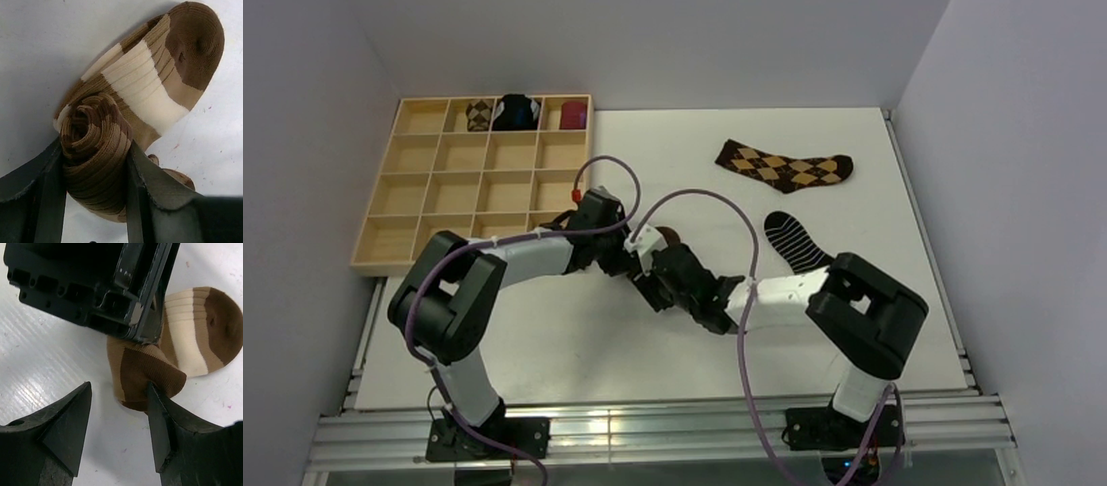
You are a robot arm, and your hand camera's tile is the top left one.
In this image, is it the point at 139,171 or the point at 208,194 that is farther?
the point at 208,194

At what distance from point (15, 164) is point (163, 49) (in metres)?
0.098

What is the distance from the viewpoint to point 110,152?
0.396 ft

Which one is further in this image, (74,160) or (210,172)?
(210,172)

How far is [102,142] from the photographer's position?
0.121 metres

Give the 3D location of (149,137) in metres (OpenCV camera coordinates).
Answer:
(0.017, 0.009, 0.168)

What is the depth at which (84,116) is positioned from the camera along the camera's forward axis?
0.418 ft

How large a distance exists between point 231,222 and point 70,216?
168 millimetres

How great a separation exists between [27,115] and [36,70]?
0.076 ft

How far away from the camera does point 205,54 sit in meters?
0.161

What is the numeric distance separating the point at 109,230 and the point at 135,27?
0.159 m

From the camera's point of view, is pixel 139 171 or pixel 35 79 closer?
pixel 139 171

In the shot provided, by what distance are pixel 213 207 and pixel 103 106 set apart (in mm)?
95

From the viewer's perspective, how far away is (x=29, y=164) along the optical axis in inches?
3.91

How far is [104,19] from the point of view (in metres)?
0.130

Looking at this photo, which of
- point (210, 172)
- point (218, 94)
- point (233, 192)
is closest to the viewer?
point (218, 94)

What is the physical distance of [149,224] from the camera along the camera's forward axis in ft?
0.224

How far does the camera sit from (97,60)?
0.449 ft

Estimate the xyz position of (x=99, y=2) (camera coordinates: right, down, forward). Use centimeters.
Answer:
(-1.0, -5.6, 12.5)

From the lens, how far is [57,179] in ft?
0.362

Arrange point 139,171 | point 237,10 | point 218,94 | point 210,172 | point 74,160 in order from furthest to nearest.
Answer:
point 210,172
point 218,94
point 237,10
point 74,160
point 139,171

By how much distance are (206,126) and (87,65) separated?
13.4cm

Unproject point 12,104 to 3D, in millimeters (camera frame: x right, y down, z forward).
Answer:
(-51, -8, 124)
